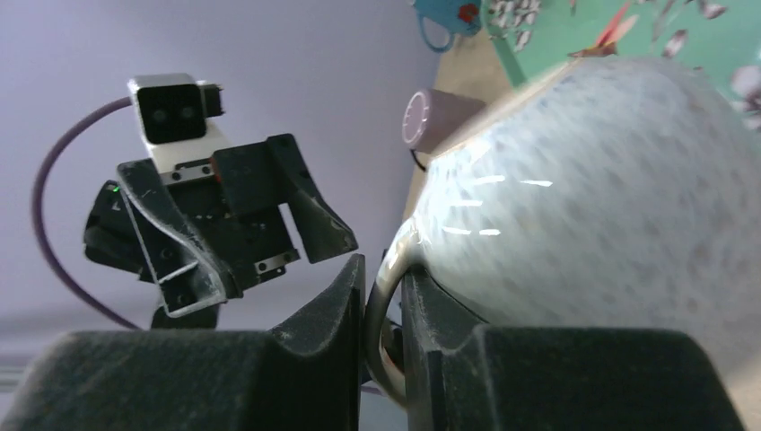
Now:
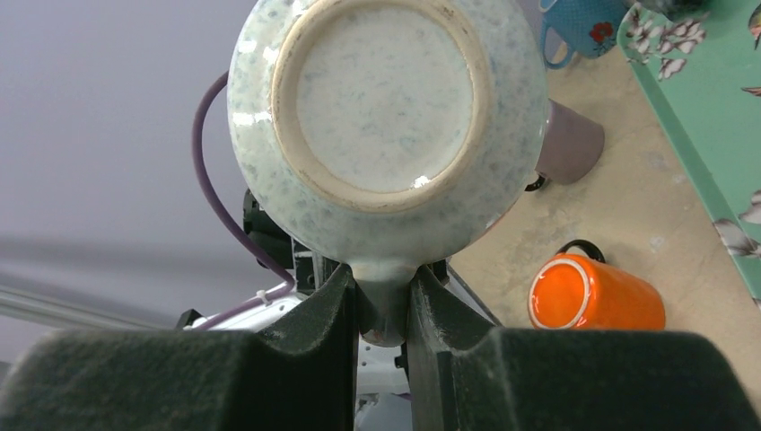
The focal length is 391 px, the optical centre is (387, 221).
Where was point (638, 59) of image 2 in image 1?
[499, 35]
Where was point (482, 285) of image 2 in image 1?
hidden
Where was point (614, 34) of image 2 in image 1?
[479, 13]
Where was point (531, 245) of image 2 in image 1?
hidden
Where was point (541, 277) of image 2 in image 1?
hidden
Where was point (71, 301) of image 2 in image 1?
hidden
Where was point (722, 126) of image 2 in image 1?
hidden
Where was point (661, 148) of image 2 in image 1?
hidden
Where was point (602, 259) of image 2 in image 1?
hidden
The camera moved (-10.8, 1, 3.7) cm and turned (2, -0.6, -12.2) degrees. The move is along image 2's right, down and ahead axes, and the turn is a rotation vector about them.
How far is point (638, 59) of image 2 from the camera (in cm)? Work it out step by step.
Same point in image 1: (499, 35)
Lens distortion: small
Corrected for the turn = (499, 35) rotated by (-2, 0.6, 12.2) degrees = (537, 79)
Shift in x = 537 - 638 = -101 px
Pixels from centre = 537 - 387 = 150 px
Depth = (focal length · move right - pixels from centre · move ahead) / shift = (391 · (-10.8) - 150 · 3.7) / (-101) = (-4222.8 - 555) / (-101) = -4777.8 / (-101) = 47.3 cm
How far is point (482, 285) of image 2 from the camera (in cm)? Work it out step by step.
Same point in image 1: hidden, so can't triangulate
Depth ≈ 60.4 cm
